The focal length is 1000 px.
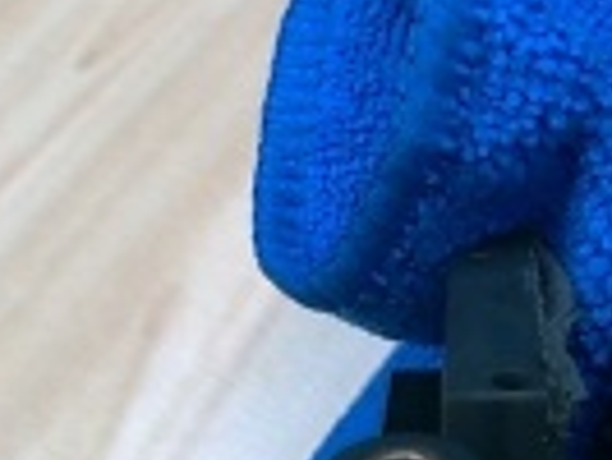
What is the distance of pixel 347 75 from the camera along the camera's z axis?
4.25 inches

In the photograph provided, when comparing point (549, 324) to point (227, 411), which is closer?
point (549, 324)

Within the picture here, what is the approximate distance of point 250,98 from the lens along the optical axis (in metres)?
0.232

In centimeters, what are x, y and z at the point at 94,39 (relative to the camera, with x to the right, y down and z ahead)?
(-4.8, -4.5, 26.0)

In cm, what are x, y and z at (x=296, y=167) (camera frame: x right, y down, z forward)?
(0.0, -0.6, 11.0)

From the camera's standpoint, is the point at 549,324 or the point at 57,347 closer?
the point at 549,324

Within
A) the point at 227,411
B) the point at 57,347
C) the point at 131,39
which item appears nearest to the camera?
the point at 227,411

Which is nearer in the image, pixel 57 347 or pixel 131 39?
pixel 57 347

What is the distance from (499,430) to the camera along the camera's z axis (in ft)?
0.250

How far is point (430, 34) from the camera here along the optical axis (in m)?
0.099

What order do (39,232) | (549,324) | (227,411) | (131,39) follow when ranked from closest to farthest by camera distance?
(549,324) < (227,411) < (39,232) < (131,39)

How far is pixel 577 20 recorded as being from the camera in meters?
0.103

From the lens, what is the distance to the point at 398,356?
0.582 ft

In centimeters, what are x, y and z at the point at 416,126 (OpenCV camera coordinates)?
(1.1, -1.0, 9.9)

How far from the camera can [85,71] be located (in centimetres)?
25.4

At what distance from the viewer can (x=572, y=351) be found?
0.094 metres

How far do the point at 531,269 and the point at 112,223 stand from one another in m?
0.138

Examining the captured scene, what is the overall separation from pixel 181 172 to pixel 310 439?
0.073 m

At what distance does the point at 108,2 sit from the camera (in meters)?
0.267

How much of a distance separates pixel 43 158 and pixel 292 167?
0.141 metres

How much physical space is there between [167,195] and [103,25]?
0.061 metres
